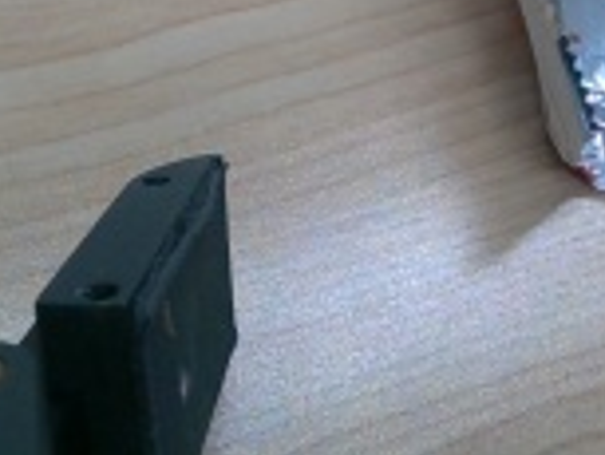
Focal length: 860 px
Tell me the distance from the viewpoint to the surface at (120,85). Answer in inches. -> around 5.4 inches
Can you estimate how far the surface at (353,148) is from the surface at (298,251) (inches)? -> around 0.9 inches
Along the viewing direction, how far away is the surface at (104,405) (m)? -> around 0.074 meters
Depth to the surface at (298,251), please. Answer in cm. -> around 12.9 centimeters
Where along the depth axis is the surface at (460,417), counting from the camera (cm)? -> around 12.0 centimeters
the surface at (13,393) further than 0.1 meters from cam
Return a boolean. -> false
